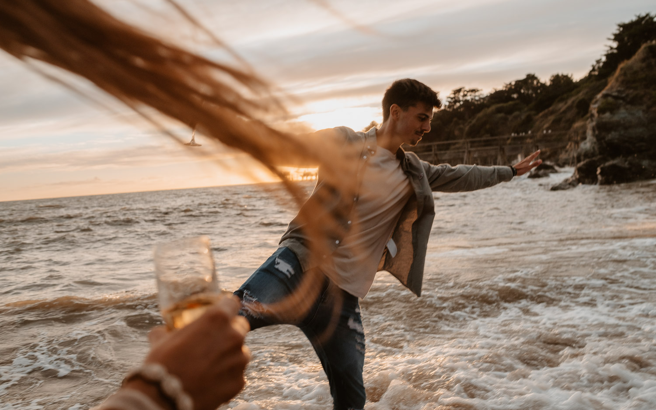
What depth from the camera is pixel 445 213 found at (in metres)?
17.4

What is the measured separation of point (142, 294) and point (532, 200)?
16.3 metres

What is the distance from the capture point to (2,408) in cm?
397

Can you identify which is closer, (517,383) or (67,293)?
(517,383)

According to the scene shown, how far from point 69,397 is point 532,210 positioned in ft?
48.8

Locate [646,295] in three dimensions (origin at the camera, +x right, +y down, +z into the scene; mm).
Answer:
(4026, 1148, 5711)

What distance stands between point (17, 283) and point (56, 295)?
2.06 m

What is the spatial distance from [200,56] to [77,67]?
0.14 metres

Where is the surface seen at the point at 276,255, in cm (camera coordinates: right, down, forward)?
(-32, 31, 280)

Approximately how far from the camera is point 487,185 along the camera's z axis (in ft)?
13.1

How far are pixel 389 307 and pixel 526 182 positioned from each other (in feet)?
87.0

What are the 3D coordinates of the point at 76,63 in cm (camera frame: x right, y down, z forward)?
(-29, -16, 52)

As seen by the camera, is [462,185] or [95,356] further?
[95,356]

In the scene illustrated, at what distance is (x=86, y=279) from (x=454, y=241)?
8.28 m

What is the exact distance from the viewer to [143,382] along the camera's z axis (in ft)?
2.79

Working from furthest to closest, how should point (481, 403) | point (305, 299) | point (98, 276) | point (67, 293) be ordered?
point (98, 276)
point (67, 293)
point (481, 403)
point (305, 299)

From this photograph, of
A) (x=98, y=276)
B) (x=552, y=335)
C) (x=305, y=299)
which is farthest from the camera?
(x=98, y=276)

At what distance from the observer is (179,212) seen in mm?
29750

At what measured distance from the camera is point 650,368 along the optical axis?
12.9 ft

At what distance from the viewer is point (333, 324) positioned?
290 centimetres

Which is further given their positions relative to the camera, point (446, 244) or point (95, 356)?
point (446, 244)

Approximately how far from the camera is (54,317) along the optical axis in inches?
251

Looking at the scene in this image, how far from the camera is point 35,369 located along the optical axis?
4688 millimetres
